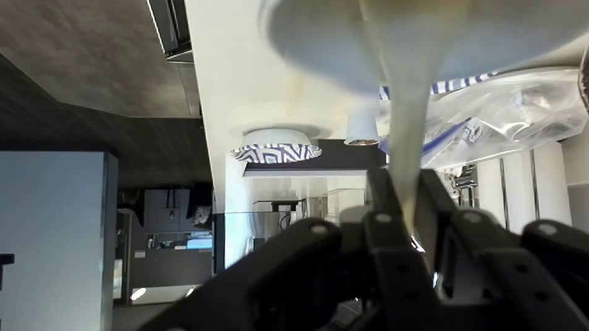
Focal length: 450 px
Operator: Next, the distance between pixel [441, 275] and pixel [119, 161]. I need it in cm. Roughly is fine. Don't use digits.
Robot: six hundred eighty-four centimetres
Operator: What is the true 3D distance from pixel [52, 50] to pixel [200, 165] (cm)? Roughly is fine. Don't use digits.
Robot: four hundred centimetres
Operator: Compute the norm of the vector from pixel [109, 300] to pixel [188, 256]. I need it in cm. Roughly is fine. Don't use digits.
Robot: two hundred thirty-nine centimetres
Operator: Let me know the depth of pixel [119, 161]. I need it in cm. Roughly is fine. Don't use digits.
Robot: six hundred fifty centimetres
